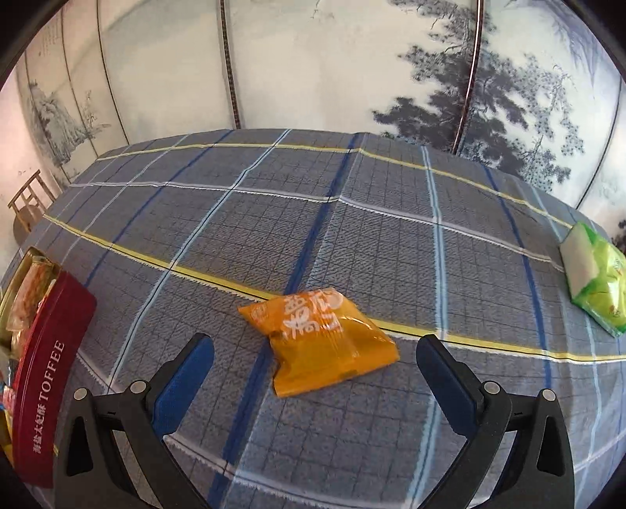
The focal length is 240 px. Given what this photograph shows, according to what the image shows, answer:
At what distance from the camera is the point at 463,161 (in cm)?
28.5

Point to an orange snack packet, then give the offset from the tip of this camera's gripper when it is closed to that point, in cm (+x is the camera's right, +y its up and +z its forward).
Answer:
(320, 340), offset (0.2, 0.2, -2.1)

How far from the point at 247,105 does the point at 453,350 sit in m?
0.59

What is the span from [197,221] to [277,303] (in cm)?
14.3

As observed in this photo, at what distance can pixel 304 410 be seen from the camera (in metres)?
0.11

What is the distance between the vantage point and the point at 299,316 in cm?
11.0

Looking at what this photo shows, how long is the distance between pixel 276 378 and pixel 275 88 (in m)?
0.53

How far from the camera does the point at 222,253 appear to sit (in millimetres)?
183

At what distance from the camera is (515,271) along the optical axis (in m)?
0.16

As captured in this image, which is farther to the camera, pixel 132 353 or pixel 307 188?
pixel 307 188

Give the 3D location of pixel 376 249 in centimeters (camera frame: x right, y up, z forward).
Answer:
(4.8, 1.2, 18.0)

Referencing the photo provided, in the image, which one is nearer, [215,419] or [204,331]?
[215,419]

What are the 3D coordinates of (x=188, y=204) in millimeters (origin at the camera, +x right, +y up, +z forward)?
(-133, 64, 226)

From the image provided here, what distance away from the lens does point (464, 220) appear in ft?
0.67

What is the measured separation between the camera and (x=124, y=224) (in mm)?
215

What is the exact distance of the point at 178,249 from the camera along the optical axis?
0.612 ft

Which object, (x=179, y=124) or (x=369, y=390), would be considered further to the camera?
(x=179, y=124)

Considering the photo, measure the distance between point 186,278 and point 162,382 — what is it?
0.12 meters
